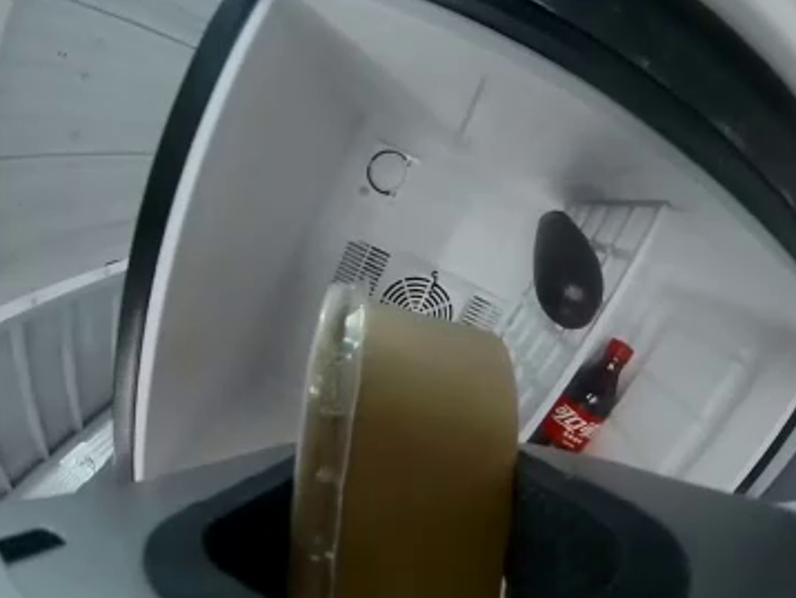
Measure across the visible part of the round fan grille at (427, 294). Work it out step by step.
Physical size ≈ 6.4 cm
Edges: (390, 286), (449, 300)
Size in the image = sqrt((449 - 390)^2 + (300 - 286)^2) = 61 px
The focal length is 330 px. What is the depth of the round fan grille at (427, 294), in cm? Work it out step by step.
Depth = focal length * physical size / size in the image = 330 * 6.4 / 61 = 34.6 cm
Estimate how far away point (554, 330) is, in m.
0.236
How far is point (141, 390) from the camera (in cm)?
17.4
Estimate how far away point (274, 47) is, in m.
0.143
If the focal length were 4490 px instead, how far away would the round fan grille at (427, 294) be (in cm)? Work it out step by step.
Depth = focal length * physical size / size in the image = 4490 * 6.4 / 61 = 471.1 cm
